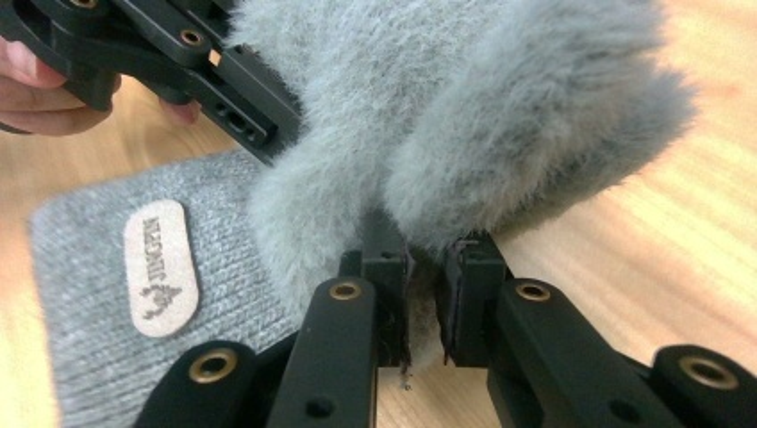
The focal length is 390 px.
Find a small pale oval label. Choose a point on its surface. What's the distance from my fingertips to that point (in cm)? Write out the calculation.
Where the fingertips would meet: at (408, 236), depth ≈ 11.2 cm
Small pale oval label: at (161, 268), depth ≈ 18.1 cm
Forward = object depth − fingertip depth = 18.1 − 11.2 = 6.9 cm
Right of the fingertips ≈ -11.0 cm
Down from the fingertips ≈ 1.9 cm
Straight-line distance = √(forward² + right² + down²) = √(6.9² + (-11.0)² + 1.9²) = 13.1 cm
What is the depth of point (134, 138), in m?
0.228
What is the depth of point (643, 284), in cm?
14.2
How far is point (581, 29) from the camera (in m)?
0.065
